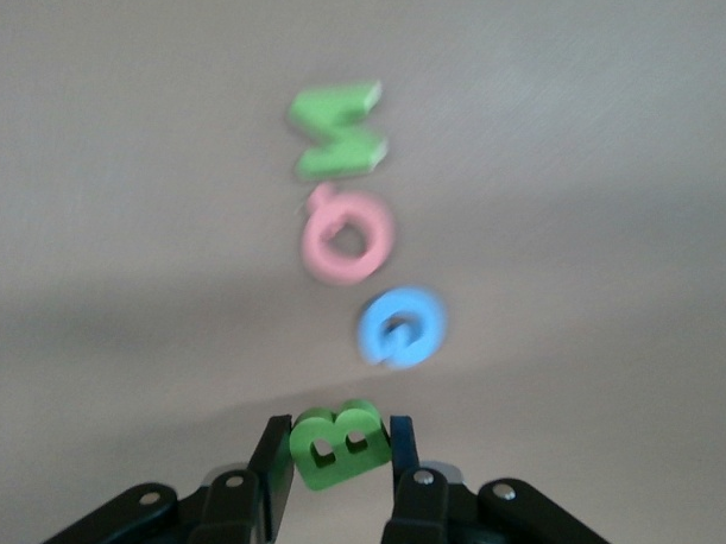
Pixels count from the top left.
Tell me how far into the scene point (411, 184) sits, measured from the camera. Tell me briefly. The z-distance from the camera to point (411, 184) is 184 millimeters.
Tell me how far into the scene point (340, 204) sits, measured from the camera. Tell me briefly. The z-distance from the camera to point (340, 204) is 175 millimeters.
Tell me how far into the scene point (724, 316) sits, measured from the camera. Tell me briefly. The z-distance from the camera to point (724, 316) is 198 millimeters.
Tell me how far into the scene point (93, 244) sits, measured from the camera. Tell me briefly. The z-distance from the camera to point (93, 244) is 181 millimeters.
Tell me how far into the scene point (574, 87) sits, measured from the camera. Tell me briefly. The z-distance from the camera to point (574, 87) is 182 millimeters.
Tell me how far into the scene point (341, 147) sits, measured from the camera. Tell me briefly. The z-distance from the camera to point (341, 147) is 172 millimeters.
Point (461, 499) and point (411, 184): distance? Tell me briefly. As the crow flies, point (461, 499) to point (411, 184) is 116 millimeters.
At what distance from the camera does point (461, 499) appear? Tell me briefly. The distance between the lens and point (461, 499) is 114 millimeters.
